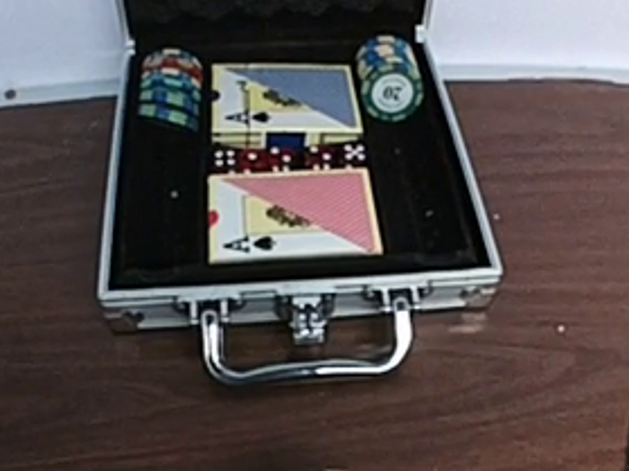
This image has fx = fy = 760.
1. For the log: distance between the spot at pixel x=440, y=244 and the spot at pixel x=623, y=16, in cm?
26.7
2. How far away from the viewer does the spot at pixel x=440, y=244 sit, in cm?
40.6
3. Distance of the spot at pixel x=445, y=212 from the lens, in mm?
422
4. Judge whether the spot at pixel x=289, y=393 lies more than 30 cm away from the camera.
Yes
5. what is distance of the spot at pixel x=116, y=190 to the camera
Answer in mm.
410
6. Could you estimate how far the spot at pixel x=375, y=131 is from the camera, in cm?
47.0
